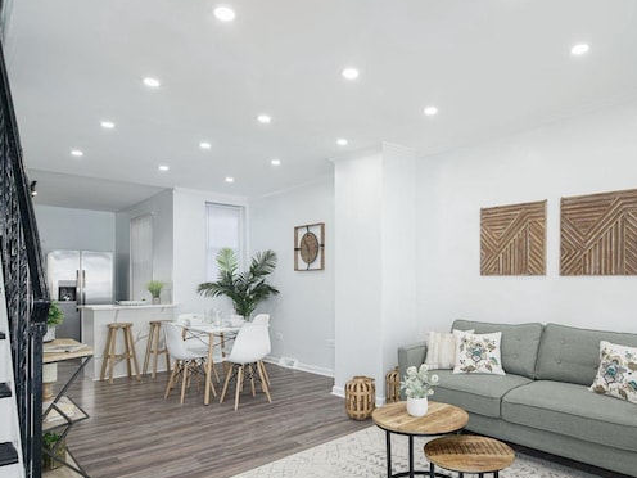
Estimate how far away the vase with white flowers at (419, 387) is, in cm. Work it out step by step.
Edge pixels: (427, 364), (409, 415)
Real span ≈ 33.7 cm
Apparent span = √((427 − 409)² + (415 − 364)²) = 54 px
Focal length ≈ 440 px
Depth = focal length × real span ÷ apparent span = 440 × 33.7 ÷ 54 = 274.6 cm
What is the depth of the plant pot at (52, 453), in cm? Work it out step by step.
Edge pixels: (54, 435), (54, 469)
Real span ≈ 21.3 cm
Apparent span = 469 − 435 = 34 px
Depth = focal length × real span ÷ apparent span = 440 × 21.3 ÷ 34 = 275.6 cm
